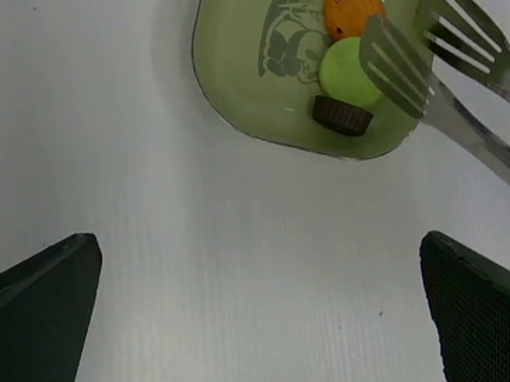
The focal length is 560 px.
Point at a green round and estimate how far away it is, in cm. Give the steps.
Pixel: (344, 81)
Endpoints: (334, 46), (357, 105)
Apparent size = sqrt((357 - 334)^2 + (105 - 46)^2) = 63 px
True size ≈ 3.8 cm
Distance = focal length * true size / apparent size = 560 * 3.8 / 63 = 33.8 cm
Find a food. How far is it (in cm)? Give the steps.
Pixel: (347, 118)
Endpoints: (313, 107), (367, 126)
Apparent size = sqrt((367 - 313)^2 + (126 - 107)^2) = 57 px
True size ≈ 3.5 cm
Distance = focal length * true size / apparent size = 560 * 3.5 / 57 = 34.4 cm
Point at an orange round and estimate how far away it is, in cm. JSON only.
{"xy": [350, 3], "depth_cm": 34.3}
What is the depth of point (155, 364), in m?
0.311
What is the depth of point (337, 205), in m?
0.346
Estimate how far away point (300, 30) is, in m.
0.341
